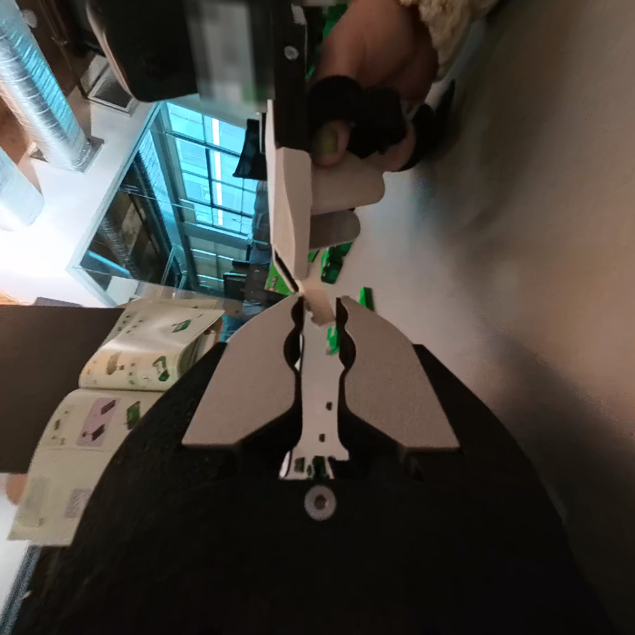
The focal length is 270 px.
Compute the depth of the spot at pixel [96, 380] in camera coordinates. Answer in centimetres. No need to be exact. 42 cm
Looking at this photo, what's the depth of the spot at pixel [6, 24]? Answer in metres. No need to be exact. 1.78 m
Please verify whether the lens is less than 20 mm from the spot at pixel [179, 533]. no
